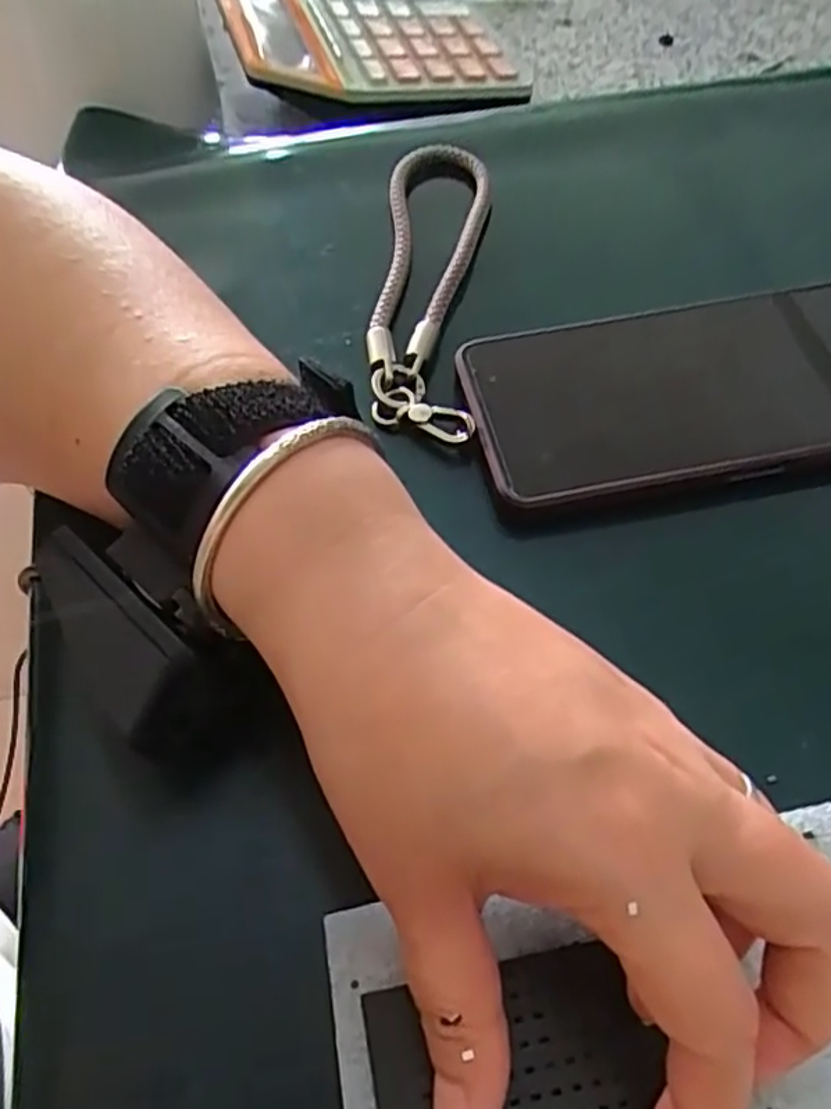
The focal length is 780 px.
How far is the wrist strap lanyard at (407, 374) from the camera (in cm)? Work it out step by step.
Opposite edges: (441, 143), (420, 431)
Actual span ≈ 12.2 cm
Span in pixels = sqrt((441 - 420)^2 + (431 - 143)^2) = 289 px
Depth = focal length * actual span / span in pixels = 780 * 12.2 / 289 = 32.9 cm
